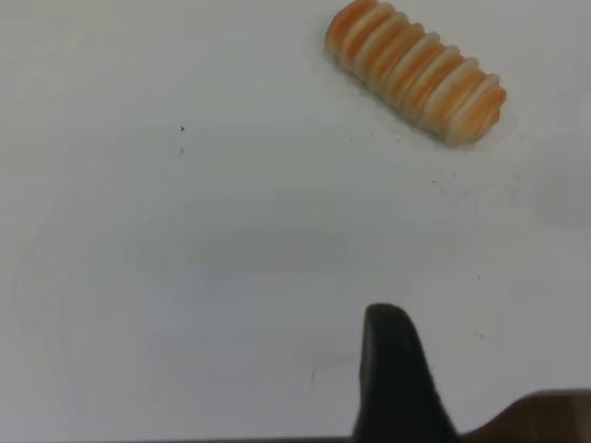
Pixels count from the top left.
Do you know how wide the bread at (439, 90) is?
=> Somewhere near 59 millimetres.
